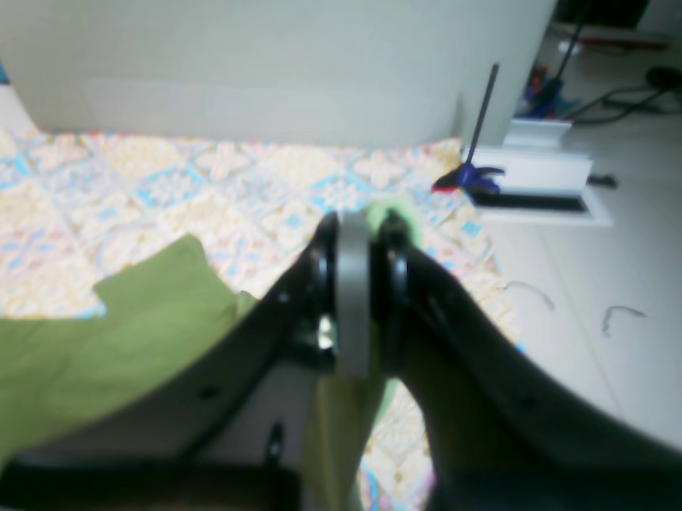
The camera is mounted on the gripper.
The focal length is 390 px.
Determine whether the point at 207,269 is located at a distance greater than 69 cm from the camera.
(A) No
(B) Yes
(A) No

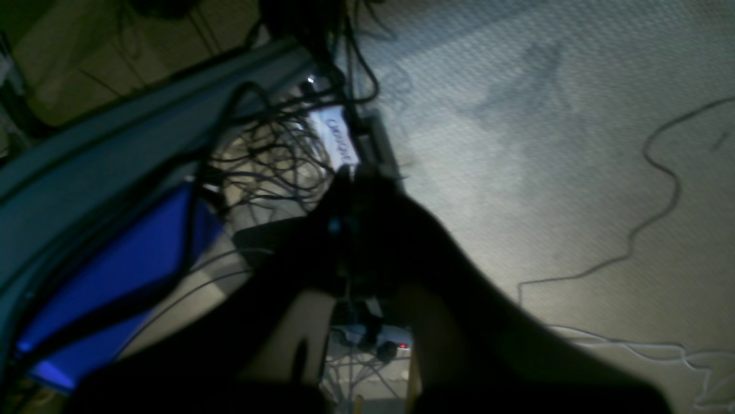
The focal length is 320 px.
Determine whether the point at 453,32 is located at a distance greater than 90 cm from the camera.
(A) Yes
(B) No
(B) No

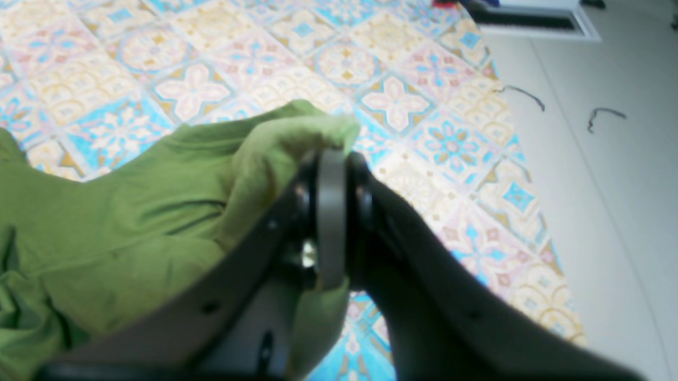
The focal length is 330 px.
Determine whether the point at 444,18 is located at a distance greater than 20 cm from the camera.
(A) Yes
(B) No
(A) Yes

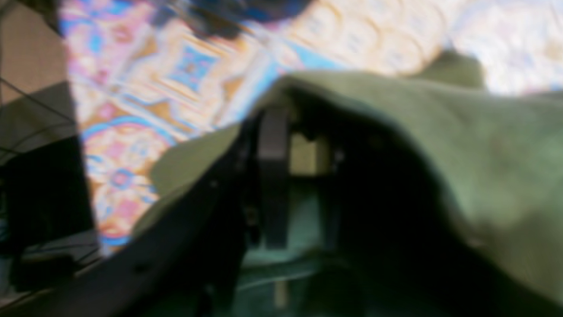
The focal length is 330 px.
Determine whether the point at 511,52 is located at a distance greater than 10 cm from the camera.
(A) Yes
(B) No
(A) Yes

